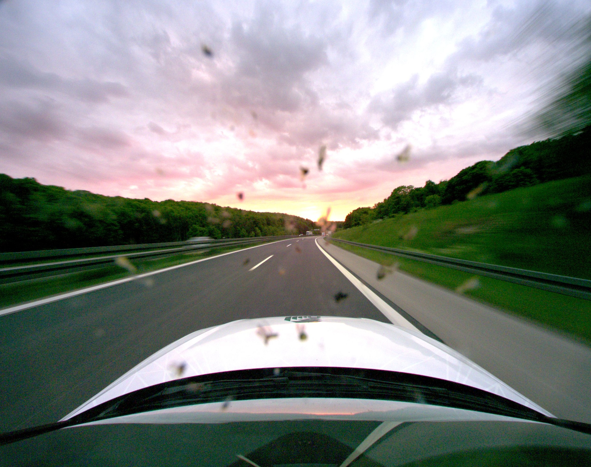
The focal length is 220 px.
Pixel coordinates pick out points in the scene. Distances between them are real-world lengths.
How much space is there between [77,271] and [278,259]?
838cm

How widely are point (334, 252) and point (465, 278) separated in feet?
40.4

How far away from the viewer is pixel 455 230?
11.6 m

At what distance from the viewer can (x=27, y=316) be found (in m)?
4.28

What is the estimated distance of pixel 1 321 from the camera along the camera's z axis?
399 centimetres

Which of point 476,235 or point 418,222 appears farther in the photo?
point 418,222

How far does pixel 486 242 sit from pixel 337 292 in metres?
7.86

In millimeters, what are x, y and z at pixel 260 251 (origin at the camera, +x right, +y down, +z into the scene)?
(-3454, 1680, 19480)

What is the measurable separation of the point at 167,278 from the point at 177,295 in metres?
2.71

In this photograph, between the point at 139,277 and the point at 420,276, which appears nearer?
the point at 420,276

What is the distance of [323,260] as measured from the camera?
1261cm

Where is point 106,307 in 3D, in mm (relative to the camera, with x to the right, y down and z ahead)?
(-4121, 1593, 4715)

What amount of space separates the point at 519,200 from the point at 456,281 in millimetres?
9200

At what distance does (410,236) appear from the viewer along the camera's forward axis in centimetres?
1591

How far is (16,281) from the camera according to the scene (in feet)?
17.8

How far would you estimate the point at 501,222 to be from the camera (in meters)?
9.61

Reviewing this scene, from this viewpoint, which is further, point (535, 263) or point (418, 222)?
point (418, 222)

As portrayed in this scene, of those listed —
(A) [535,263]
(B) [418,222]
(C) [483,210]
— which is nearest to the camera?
(A) [535,263]

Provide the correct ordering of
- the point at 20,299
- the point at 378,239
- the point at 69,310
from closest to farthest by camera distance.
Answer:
the point at 69,310 < the point at 20,299 < the point at 378,239

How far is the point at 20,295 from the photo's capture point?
566 centimetres

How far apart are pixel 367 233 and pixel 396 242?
13.2 metres

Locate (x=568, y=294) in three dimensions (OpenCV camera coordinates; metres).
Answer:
(4.25, 0.97, 3.51)

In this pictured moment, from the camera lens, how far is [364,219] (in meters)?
34.3
